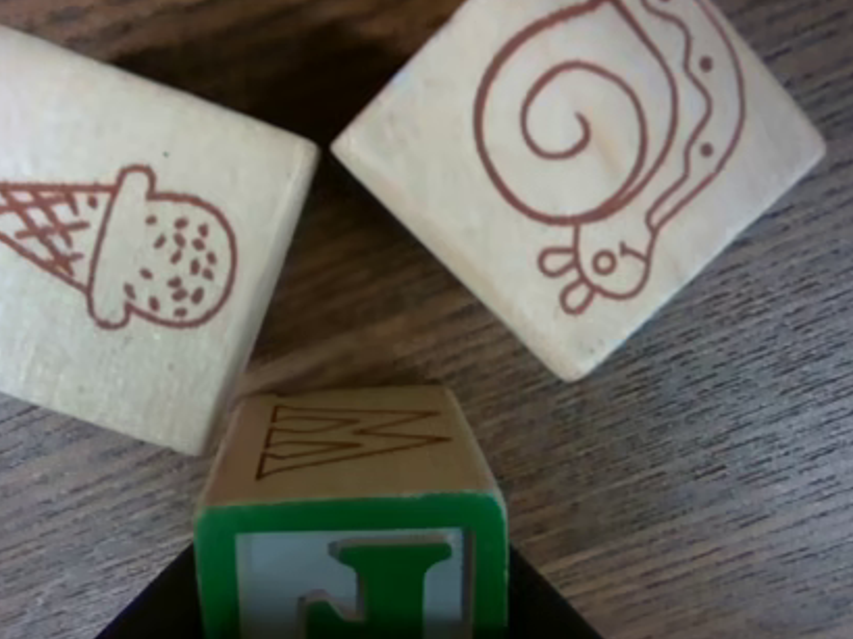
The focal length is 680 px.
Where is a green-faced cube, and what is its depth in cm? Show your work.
Position in the image: (352, 521)
Edges: (196, 538), (506, 538)
Span in the image = 506 − 196 = 310 px
Actual span ≈ 3.0 cm
Distance from the camera = focal length × actual span / span in the image = 680 × 3.0 / 310 = 6.6 cm
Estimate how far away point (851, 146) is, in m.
0.085
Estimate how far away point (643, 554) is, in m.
0.099
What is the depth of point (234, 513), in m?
0.064
